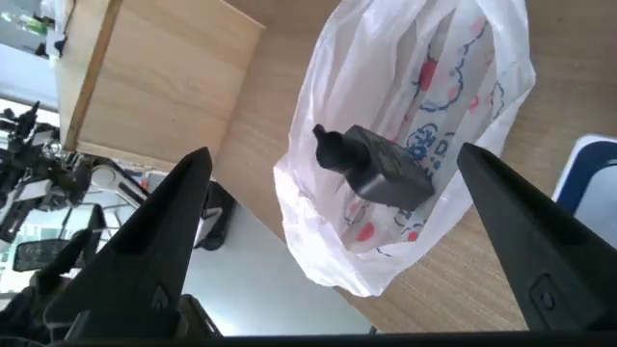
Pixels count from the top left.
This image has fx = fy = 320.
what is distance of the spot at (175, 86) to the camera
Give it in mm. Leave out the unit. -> 589
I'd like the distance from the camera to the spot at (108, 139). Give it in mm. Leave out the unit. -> 554
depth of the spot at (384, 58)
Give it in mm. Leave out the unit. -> 378
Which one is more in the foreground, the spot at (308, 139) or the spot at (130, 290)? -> spot at (130, 290)
